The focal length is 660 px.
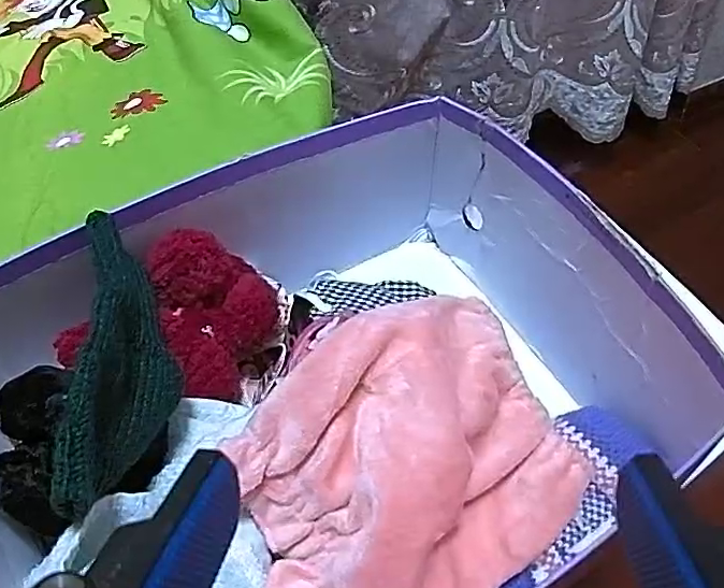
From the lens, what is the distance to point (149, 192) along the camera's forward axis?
0.334 metres

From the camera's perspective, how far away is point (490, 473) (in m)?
0.271

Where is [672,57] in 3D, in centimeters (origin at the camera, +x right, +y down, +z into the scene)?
(58.5, -45.4, 110.4)

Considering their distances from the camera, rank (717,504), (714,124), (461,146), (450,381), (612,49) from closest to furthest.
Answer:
1. (450,381)
2. (461,146)
3. (717,504)
4. (612,49)
5. (714,124)

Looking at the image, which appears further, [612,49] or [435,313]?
[612,49]

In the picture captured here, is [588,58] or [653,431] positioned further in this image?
[588,58]

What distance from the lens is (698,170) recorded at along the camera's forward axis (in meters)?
1.255

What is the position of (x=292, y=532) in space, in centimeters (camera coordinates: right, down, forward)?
(-3.1, 10.0, 26.6)

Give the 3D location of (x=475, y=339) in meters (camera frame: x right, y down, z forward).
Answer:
(0.052, 0.021, 0.302)

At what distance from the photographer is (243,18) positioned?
43.0 centimetres

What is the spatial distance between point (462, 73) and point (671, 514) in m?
0.972

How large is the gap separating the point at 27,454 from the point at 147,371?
7.3 centimetres

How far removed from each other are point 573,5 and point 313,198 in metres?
0.768

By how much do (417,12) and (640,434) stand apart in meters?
0.748

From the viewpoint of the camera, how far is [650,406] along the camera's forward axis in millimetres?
302

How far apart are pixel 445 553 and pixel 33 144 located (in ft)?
1.082

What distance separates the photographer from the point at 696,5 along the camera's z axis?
1.056m

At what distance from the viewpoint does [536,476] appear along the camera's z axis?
0.928ft

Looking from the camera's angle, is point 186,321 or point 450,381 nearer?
point 450,381

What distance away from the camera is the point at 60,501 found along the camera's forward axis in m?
0.215

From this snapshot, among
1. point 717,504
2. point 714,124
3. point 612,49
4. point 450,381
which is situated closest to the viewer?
point 450,381

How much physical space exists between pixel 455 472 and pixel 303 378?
7.3cm

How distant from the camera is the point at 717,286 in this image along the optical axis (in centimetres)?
105.8
